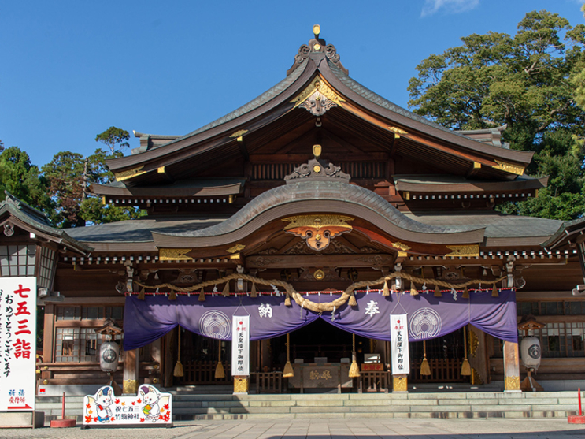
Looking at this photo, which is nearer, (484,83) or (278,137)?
(278,137)

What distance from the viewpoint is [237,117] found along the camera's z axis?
50.6 feet

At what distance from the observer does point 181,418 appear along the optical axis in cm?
1227

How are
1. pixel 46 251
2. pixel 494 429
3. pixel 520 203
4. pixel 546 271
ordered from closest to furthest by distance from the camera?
pixel 494 429 < pixel 46 251 < pixel 546 271 < pixel 520 203

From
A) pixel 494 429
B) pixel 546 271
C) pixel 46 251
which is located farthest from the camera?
pixel 546 271

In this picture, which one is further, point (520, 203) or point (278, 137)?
point (520, 203)

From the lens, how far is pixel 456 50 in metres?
38.7

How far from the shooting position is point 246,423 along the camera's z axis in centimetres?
1122

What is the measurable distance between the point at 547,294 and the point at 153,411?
32.2 ft

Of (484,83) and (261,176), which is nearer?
(261,176)

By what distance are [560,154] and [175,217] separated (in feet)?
77.4

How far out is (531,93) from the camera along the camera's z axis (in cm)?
3272

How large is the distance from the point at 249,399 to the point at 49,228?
211 inches

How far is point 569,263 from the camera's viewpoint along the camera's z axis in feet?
47.7

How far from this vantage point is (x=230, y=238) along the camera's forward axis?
1306 cm

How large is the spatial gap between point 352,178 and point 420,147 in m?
2.04

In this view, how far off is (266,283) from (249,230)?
1602 mm

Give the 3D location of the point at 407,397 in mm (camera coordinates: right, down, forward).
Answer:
(2440, 3774, 12760)

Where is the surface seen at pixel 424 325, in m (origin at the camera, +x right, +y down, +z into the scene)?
(3.02, 2.41, 13.70)

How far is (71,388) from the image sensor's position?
15.0 metres

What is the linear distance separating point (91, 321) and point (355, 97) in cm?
857

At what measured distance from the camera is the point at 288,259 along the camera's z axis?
46.0 feet

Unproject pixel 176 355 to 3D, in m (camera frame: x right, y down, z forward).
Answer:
(-3.00, 3.54, 15.88)
